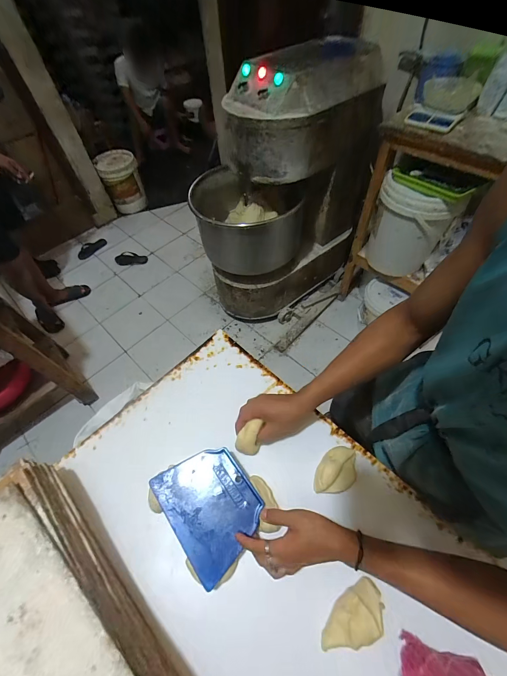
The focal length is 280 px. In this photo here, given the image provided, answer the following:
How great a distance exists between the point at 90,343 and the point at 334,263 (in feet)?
4.87

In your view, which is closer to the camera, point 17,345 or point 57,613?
point 57,613

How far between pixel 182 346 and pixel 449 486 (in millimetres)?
1389

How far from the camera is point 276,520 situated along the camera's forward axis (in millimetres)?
397

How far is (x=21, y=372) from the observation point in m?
1.15

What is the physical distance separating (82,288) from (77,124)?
4.084 ft

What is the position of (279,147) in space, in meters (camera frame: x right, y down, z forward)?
(0.086, -0.639, 0.939)

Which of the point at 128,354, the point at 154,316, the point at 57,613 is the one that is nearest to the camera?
the point at 57,613

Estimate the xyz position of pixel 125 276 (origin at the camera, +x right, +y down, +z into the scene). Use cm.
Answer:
(-87.8, -41.9, 191.6)

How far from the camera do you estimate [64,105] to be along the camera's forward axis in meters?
1.78

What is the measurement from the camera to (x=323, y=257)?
5.058ft

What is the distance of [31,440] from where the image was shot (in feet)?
4.26

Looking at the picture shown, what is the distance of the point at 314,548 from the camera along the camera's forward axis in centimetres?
36.5

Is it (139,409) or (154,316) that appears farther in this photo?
(154,316)

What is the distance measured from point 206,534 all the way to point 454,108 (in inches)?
55.93

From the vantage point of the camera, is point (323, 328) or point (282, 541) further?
point (323, 328)

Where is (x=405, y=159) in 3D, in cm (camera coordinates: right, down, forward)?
(54.7, -64.4, 100.9)

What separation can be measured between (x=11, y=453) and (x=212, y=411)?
49.82 inches

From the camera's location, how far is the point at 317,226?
144.1 cm

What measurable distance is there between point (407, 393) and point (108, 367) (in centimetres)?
138.6

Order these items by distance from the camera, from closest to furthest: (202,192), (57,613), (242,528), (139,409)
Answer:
(57,613)
(242,528)
(139,409)
(202,192)

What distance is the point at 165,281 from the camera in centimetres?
181.4

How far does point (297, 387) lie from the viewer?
1.41 meters
